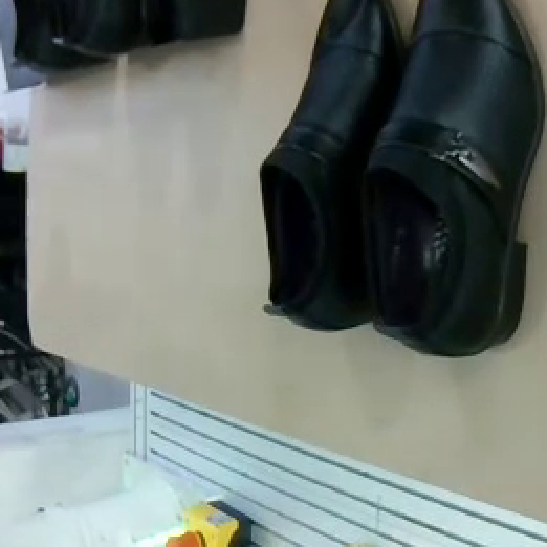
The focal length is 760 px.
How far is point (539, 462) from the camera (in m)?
0.501
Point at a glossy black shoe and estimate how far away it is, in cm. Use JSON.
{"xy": [453, 151], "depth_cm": 43.5}
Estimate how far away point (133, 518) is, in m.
1.016
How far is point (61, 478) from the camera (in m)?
2.087
